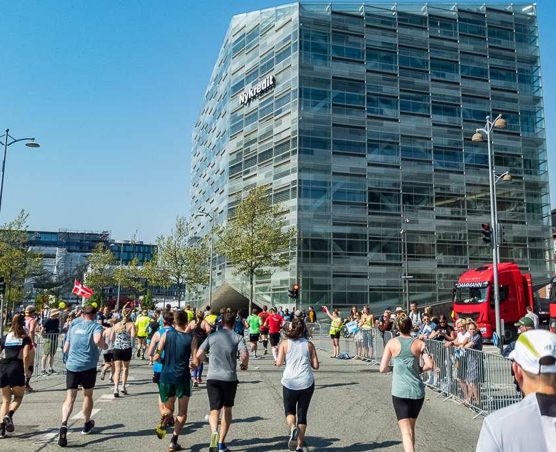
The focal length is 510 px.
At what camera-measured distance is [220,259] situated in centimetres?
5423

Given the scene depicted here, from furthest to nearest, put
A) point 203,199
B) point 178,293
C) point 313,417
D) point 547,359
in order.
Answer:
point 203,199
point 178,293
point 313,417
point 547,359

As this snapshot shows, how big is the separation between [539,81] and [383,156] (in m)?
20.0

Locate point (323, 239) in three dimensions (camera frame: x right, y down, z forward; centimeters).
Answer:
(395, 120, 4381)

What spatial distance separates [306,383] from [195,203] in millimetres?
70132

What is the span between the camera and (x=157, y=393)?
1150 cm

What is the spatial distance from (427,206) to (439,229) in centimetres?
240

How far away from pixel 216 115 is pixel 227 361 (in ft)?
190

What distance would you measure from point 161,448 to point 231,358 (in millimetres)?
1513

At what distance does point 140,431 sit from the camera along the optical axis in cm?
774

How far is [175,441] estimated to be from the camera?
6549mm

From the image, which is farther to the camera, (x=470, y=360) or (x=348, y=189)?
(x=348, y=189)

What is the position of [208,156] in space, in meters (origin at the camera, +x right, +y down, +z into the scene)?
(-8.99, -9.04, 66.75)

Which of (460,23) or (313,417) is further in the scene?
(460,23)

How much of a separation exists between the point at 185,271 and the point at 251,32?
25.8 meters

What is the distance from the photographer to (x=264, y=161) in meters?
48.5

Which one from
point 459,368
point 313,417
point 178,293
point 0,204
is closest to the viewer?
point 313,417

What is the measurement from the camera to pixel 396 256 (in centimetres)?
4527

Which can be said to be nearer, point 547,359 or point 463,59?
point 547,359

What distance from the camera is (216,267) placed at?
55.2 m

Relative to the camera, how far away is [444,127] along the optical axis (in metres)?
48.6

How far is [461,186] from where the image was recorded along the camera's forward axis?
158ft

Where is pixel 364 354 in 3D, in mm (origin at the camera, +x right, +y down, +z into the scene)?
(3193, 4768, 18472)
